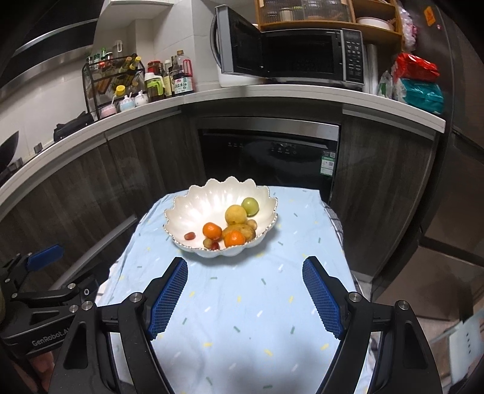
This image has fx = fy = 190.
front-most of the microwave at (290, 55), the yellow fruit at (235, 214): The yellow fruit.
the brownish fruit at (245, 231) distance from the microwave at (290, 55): 73.9cm.
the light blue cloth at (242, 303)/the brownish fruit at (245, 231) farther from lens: The brownish fruit.
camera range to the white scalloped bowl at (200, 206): 53.0cm.
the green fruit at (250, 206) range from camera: 48.3cm.
